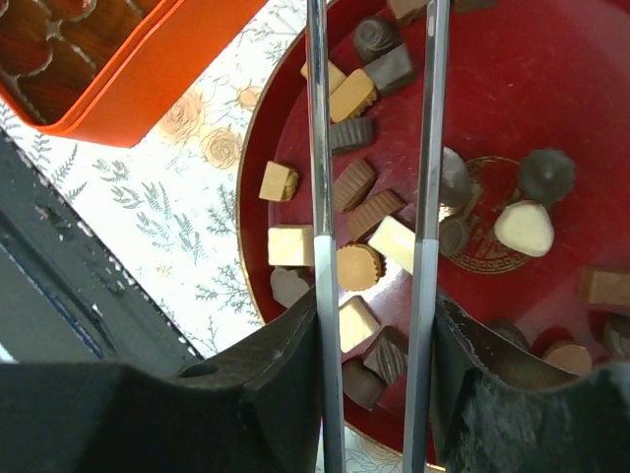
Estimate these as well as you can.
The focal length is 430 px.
Input: Moving the orange tray at pixel x=87, y=63 which way, right or left, would make it more off-centre in the picture?
A) right B) left
Output: B)
Input: Would a gripper starting at the left edge of the image have more or less risk of hitting the orange tray at pixel x=87, y=63 than one at the right edge?
A) more B) less
Output: A)
